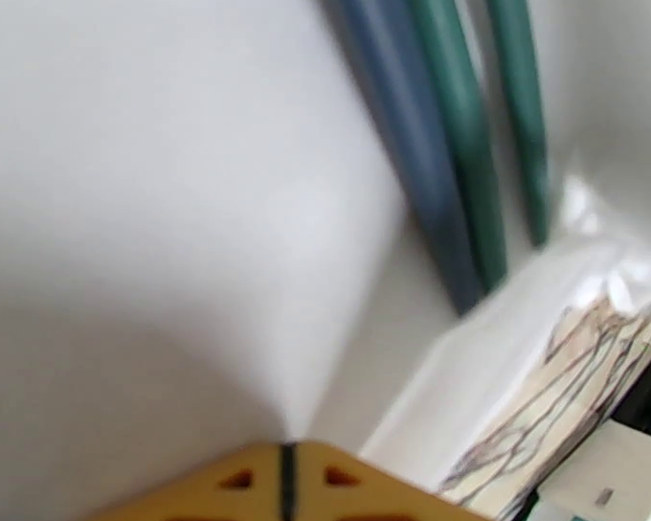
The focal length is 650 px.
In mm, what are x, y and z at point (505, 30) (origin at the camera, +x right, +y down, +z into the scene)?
(27, -33, 89)

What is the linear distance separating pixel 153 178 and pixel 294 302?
29mm

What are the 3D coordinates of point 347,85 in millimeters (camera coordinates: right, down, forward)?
(3, -21, 77)

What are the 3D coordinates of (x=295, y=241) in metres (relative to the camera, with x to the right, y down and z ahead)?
(-0.004, -0.002, 0.081)

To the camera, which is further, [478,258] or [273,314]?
[478,258]

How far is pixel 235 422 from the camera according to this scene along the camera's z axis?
0.09 m

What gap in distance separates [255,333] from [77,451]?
28mm

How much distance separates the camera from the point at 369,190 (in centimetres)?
8.7

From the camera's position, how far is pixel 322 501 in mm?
77

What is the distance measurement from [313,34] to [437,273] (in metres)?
0.05

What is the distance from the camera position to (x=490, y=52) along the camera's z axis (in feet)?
0.31

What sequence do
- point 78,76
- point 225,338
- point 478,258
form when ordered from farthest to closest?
point 478,258, point 225,338, point 78,76

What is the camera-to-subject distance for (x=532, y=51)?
9.2cm

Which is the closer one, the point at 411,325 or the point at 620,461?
the point at 411,325

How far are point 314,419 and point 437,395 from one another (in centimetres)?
2.9

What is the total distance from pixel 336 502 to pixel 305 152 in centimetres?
4.4

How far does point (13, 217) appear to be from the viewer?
0.05m

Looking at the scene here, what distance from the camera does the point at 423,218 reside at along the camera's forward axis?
0.313ft

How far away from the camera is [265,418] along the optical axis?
0.299ft

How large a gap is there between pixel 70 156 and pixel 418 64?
0.04 metres

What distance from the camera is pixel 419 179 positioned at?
0.291 feet

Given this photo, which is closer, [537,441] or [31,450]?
[31,450]

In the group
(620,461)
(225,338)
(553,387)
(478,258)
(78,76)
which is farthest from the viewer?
(620,461)
